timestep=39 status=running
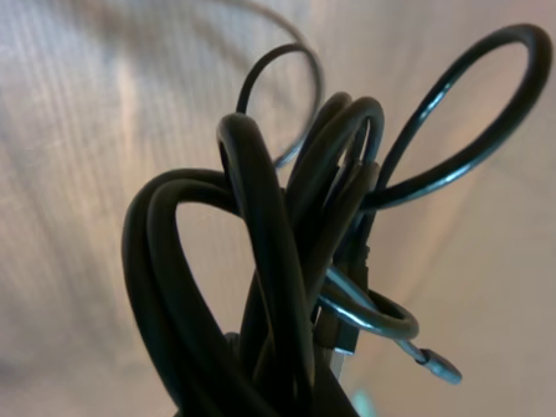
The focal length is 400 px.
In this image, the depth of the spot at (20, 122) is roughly 23.0 cm.
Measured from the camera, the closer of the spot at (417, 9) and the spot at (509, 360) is the spot at (417, 9).
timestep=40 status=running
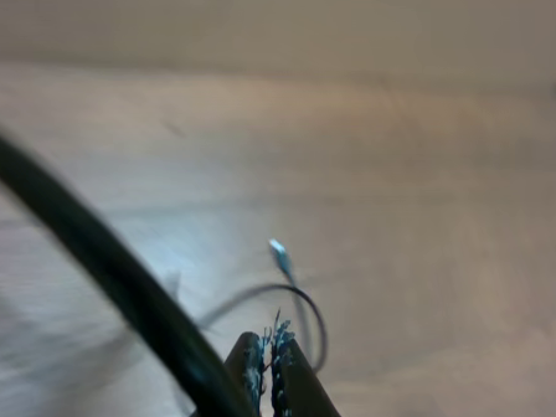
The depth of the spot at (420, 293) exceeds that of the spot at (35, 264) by 14.4 cm.
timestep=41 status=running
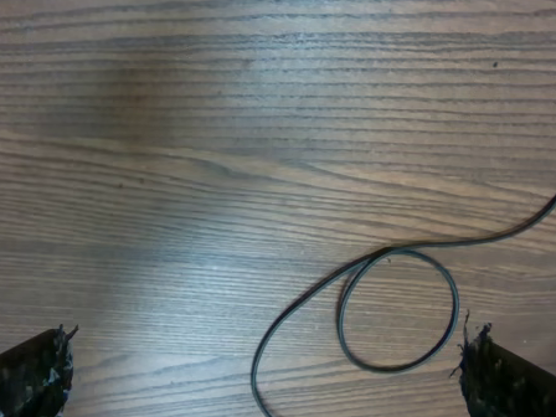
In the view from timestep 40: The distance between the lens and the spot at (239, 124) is 47.3 cm.
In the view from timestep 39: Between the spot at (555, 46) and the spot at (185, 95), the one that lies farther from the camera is the spot at (555, 46).
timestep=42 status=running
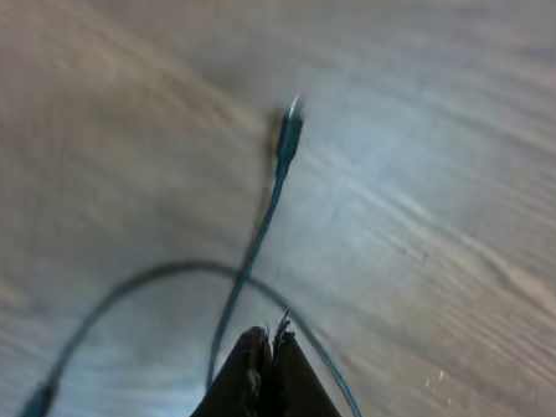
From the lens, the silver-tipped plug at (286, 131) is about 23.6 cm away.
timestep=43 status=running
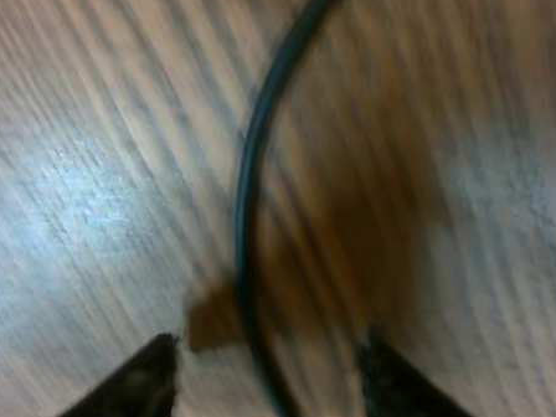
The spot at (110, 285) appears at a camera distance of 9.8 cm.
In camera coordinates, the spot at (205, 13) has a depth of 7.5 cm.
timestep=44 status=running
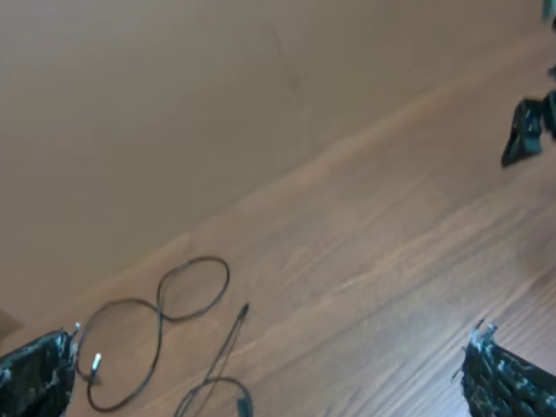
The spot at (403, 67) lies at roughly 96.2 cm from the camera.
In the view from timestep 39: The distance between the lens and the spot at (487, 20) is 31.5 cm.
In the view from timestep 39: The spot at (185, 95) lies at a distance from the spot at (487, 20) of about 24.1 cm.
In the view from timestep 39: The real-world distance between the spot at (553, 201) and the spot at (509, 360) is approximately 22.6 cm.
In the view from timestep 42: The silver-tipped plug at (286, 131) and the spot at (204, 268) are 9.5 cm apart.
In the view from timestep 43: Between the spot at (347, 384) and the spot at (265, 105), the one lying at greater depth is the spot at (347, 384).
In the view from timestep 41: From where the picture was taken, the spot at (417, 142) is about 28.2 cm away.
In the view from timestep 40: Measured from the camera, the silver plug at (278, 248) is 44.8 cm away.
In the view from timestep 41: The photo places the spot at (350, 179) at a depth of 28.4 cm.
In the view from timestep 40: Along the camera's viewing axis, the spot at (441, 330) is 49.9 cm out.
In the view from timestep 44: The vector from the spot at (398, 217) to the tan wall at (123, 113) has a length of 56.3 cm.
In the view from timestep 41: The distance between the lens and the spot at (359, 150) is 27.8 cm.
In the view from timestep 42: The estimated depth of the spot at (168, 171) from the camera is 23.4 cm.
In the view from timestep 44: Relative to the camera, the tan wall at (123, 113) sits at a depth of 78.4 cm.
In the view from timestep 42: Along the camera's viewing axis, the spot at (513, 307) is 25.9 cm out.
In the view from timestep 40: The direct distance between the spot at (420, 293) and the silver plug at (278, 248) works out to 19.4 cm.
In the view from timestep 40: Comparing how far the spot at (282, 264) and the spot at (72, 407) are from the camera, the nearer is the spot at (72, 407).
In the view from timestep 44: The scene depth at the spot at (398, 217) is 74.3 cm.
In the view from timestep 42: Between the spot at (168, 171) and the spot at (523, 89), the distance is 21.8 cm.
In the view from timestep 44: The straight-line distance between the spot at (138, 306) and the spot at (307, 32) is 66.8 cm.
